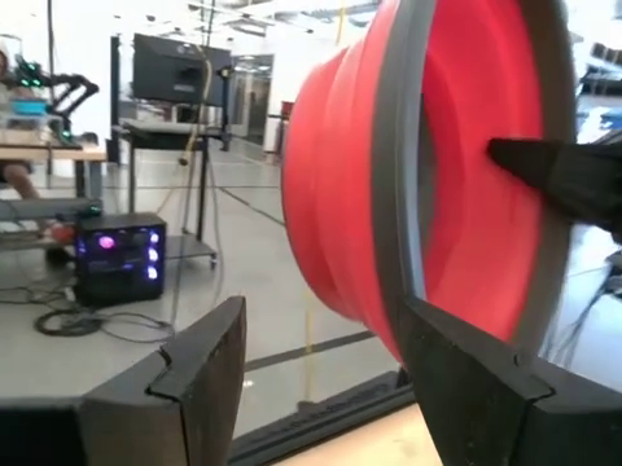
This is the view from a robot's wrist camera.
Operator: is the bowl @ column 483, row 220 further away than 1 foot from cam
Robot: No
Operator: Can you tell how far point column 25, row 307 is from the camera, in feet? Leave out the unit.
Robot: 7.1
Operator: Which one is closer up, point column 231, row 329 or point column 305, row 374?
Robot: point column 231, row 329
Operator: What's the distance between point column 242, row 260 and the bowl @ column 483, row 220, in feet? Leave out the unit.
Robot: 10.3
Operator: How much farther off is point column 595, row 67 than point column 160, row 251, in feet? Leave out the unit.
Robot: 7.2
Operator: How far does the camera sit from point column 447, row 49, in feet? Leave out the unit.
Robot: 0.8
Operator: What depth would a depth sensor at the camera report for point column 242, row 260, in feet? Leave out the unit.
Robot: 10.8
